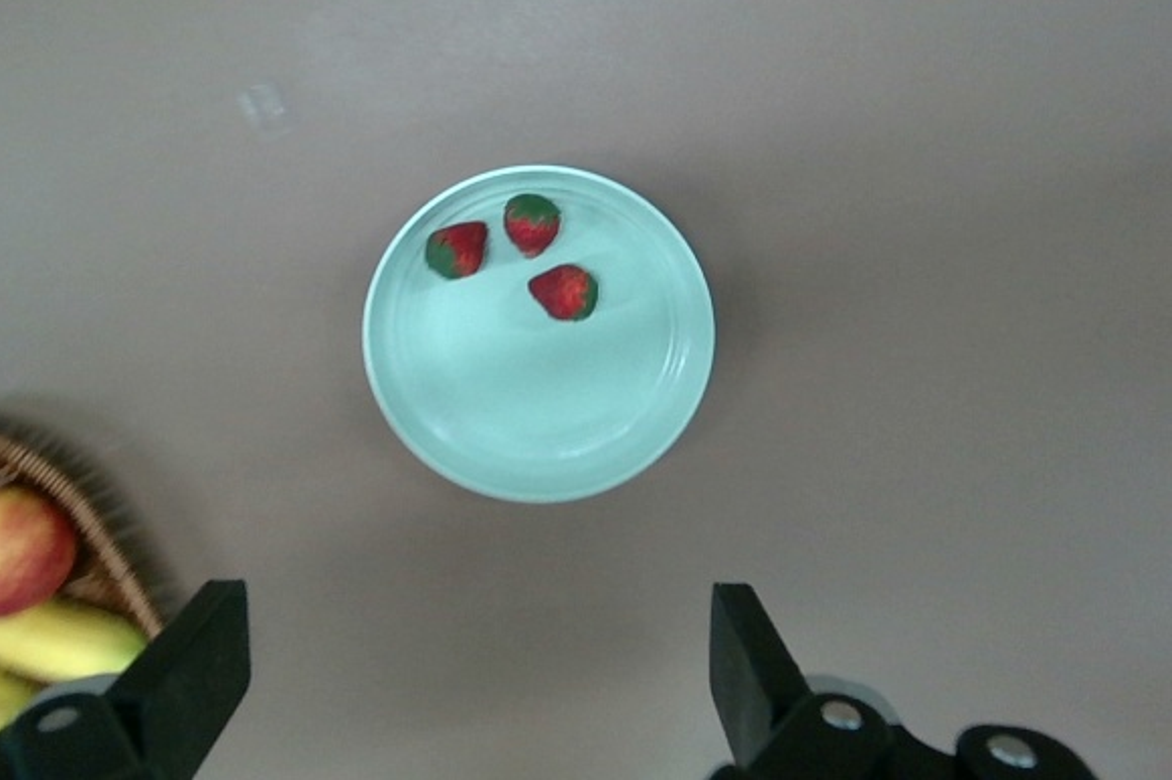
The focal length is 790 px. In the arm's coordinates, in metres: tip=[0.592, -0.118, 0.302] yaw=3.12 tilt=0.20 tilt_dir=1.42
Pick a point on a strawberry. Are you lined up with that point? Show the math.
Strawberry: pixel (562, 289)
Where the gripper would land: (525, 266)
Offset right in the picture: about 0.021 m
Offset up in the picture: about -0.008 m
Picture right, in the arm's axes = (cos(yaw), sin(yaw)) = (cos(3.12), sin(3.12)) = (-1.000, 0.022)
Picture up, in the arm's axes = (-sin(yaw), cos(yaw)) = (-0.022, -1.000)
Move = offset right * picture right + offset up * picture up = 0.021 * (-1.000, 0.022) + (-0.008) * (-0.022, -1.000) = (-0.021, 0.008) m
Goal = tip + move = (0.592, -0.118) + (-0.021, 0.008) = (0.571, -0.110) m
Distance to move = sqrt((-0.021)^2 + 0.008^2) = 0.022 m
Lined up (within 0.02 m)? 0.022 >= 0.02, so no
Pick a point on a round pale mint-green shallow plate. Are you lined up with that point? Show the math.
Round pale mint-green shallow plate: pixel (532, 407)
Where the gripper would land: (525, 266)
Offset right in the picture: about 0.002 m
Offset up in the picture: about -0.086 m
Picture right, in the arm's axes = (cos(yaw), sin(yaw)) = (cos(3.12), sin(3.12)) = (-1.000, 0.022)
Picture up, in the arm's axes = (-sin(yaw), cos(yaw)) = (-0.022, -1.000)
Move = offset right * picture right + offset up * picture up = 0.002 * (-1.000, 0.022) + (-0.086) * (-0.022, -1.000) = (0.000, 0.086) m
Goal = tip + move = (0.592, -0.118) + (0.000, 0.086) = (0.592, -0.032) m
Distance to move = sqrt(0.000^2 + 0.086^2) = 0.086 m
Lined up (within 0.02 m)? 0.086 >= 0.02, so no
